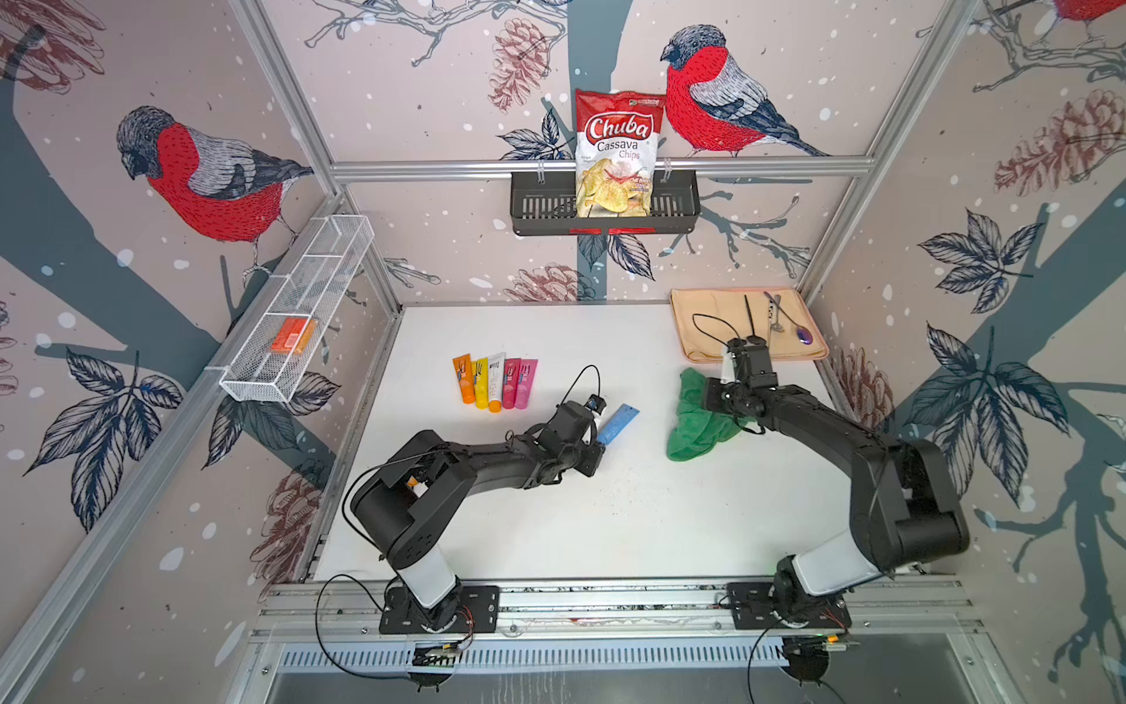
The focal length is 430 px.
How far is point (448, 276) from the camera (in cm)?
122.1
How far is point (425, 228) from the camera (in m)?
1.094
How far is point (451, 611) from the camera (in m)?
0.666
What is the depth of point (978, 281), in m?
0.724
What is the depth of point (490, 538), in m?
0.854
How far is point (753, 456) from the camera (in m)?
0.920
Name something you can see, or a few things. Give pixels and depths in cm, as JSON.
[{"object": "yellow toothpaste tube", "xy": [480, 367], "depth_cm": 108.1}, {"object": "red cassava chips bag", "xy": [616, 142], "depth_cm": 86.0}, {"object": "white wire shelf basket", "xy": [323, 271], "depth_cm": 87.2}, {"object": "dark pink toothpaste tube", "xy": [511, 372], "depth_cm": 106.8}, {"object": "white orange-capped toothpaste tube", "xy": [497, 362], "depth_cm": 108.7}, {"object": "purple spoon", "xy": [804, 337], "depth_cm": 113.5}]
